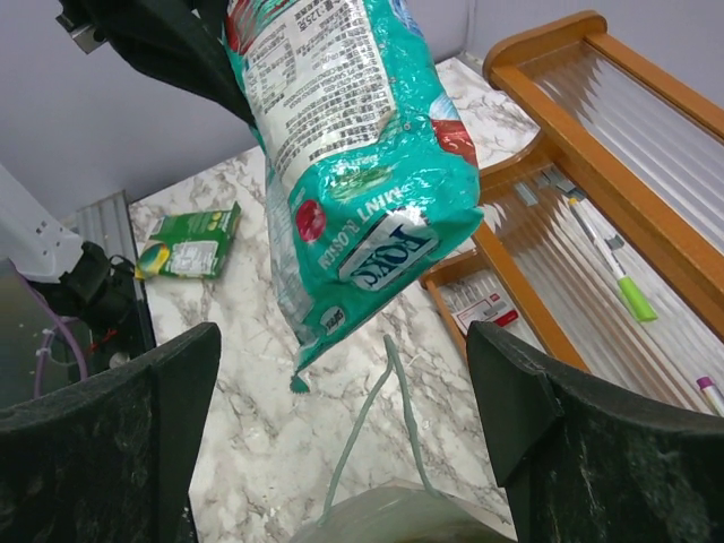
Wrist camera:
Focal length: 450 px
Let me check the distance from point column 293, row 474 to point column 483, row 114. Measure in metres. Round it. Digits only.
0.65
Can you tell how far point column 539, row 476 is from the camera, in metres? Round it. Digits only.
0.09
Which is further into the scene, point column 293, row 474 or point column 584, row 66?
point column 293, row 474
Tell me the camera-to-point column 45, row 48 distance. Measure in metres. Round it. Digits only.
0.64
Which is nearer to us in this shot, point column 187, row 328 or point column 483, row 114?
point column 187, row 328
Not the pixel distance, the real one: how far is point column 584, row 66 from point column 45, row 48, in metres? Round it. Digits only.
0.71
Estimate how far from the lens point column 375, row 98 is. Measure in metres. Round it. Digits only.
0.12
